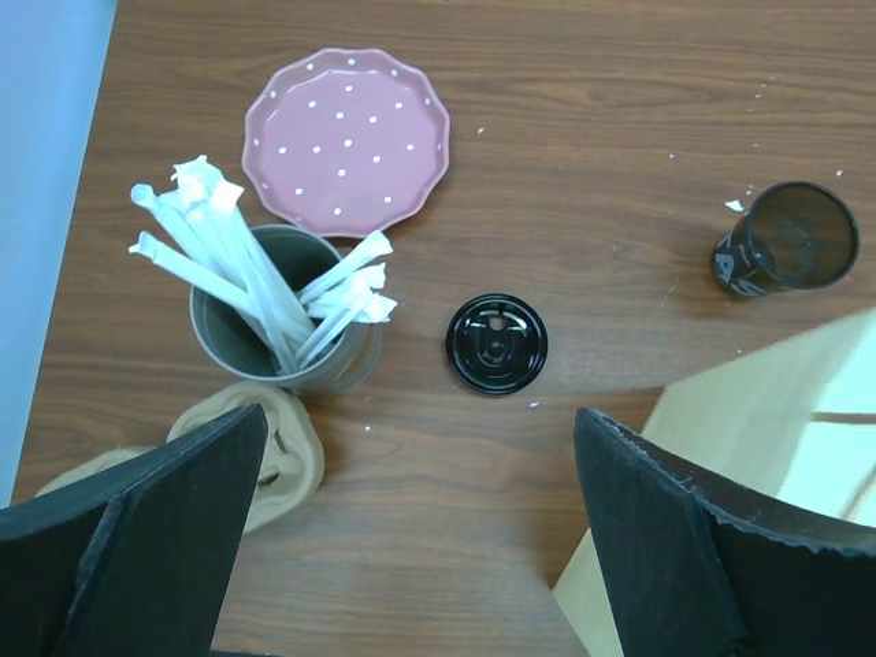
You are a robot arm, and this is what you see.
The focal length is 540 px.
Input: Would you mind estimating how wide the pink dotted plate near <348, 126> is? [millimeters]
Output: 194
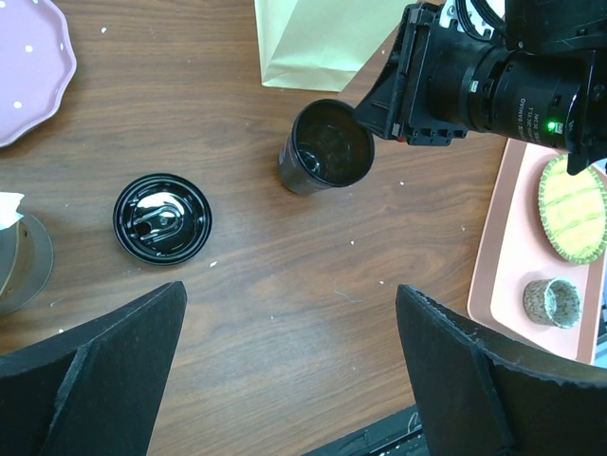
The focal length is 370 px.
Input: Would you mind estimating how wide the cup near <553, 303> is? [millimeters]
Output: 83
